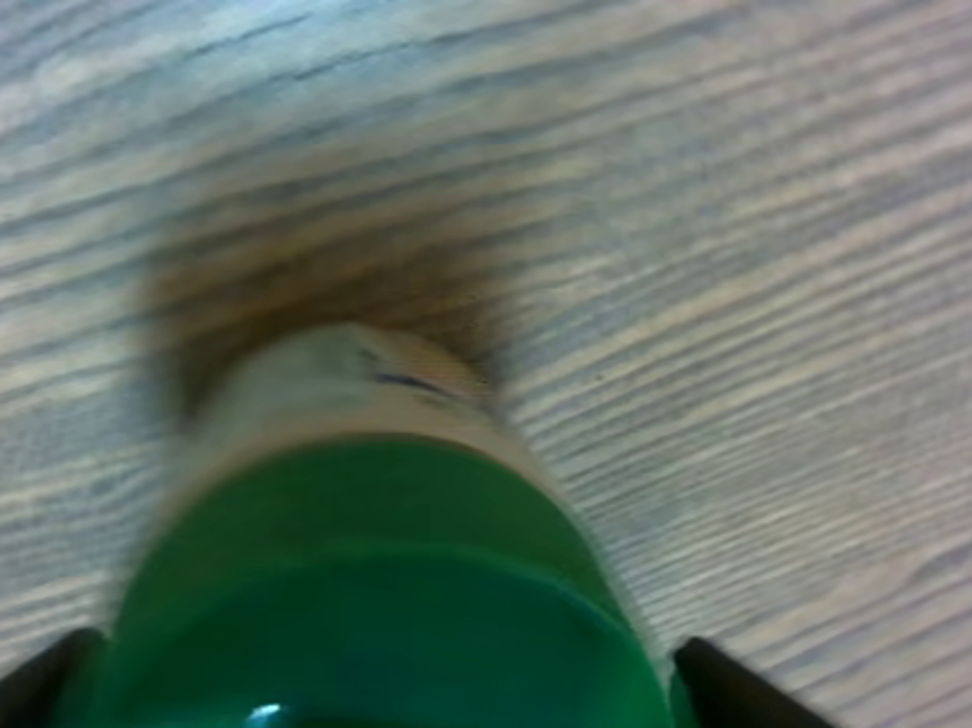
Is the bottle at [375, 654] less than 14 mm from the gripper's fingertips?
Nope
